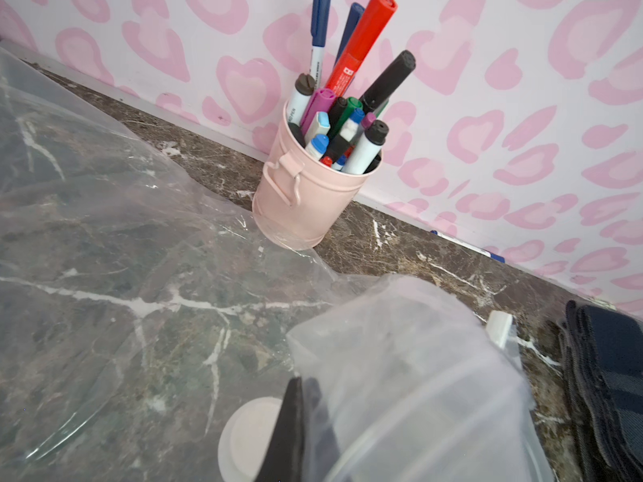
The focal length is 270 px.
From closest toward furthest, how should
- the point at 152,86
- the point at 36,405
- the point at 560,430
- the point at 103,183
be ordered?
the point at 36,405, the point at 103,183, the point at 152,86, the point at 560,430

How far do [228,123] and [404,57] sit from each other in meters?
0.236

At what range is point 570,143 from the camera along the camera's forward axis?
33.4 cm

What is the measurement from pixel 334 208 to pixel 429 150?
0.194 meters

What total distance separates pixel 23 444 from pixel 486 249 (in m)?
0.563

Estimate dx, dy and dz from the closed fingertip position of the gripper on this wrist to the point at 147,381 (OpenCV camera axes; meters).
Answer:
(-0.120, 0.045, 0.091)

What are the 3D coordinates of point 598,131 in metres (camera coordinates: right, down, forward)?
(0.307, -0.114, 0.321)

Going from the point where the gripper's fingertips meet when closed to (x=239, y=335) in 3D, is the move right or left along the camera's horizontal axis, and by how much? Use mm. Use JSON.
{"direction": "left", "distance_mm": 64}

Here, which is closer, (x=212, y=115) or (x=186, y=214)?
(x=186, y=214)

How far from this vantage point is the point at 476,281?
40.4cm

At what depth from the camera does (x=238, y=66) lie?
0.939 feet

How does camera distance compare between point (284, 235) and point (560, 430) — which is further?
point (560, 430)

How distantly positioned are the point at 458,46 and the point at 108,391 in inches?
15.58

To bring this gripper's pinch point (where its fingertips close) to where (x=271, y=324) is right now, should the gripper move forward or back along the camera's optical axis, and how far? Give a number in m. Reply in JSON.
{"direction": "forward", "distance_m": 0.149}

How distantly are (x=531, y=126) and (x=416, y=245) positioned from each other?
17.8 cm

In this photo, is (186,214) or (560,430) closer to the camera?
(186,214)

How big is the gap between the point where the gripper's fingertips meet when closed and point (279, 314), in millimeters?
161

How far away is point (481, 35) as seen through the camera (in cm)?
25.8

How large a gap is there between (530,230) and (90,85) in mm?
626

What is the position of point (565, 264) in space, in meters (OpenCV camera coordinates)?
(0.424, 0.038, 0.501)

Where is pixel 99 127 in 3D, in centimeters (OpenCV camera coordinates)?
(-23.0, -11.0, 26.4)

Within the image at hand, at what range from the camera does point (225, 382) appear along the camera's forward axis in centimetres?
20.7

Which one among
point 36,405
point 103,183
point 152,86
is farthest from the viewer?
point 152,86

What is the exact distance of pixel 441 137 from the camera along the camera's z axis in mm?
337

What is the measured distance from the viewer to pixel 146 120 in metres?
0.293

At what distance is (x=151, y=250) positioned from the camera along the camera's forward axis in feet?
0.751

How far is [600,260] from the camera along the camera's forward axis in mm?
485
